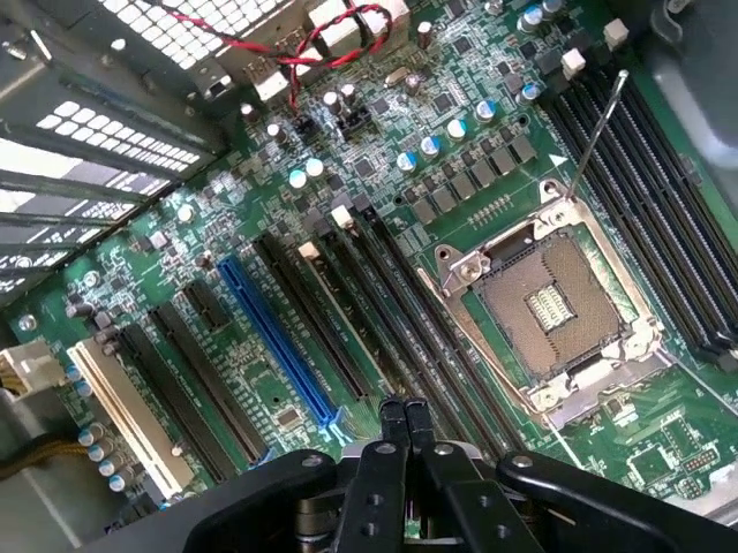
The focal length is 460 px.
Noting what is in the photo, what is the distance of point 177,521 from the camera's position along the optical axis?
79 millimetres

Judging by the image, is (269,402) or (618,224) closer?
(618,224)

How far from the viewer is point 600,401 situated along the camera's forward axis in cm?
20.9

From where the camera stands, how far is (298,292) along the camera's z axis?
207 millimetres

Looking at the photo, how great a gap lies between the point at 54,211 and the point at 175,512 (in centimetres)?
14.2

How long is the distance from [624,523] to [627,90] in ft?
0.603

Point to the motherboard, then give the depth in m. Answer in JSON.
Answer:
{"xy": [381, 184], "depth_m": 0.211}

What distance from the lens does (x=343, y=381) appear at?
0.690 feet

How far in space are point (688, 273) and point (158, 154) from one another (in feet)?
0.758

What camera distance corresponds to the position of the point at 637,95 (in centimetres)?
19.7

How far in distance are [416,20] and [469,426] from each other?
0.620 ft

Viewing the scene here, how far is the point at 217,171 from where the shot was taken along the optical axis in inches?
8.49

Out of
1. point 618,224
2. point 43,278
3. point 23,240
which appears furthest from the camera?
point 43,278

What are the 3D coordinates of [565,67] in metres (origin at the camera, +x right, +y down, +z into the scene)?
(0.081, -0.088, 0.185)

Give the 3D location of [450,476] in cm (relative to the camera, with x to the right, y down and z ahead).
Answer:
(1.8, 4.2, 9.7)

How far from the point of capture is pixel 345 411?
8.70 inches

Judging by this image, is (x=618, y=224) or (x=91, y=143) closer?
(x=91, y=143)

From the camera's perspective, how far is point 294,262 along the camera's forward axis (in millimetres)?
216
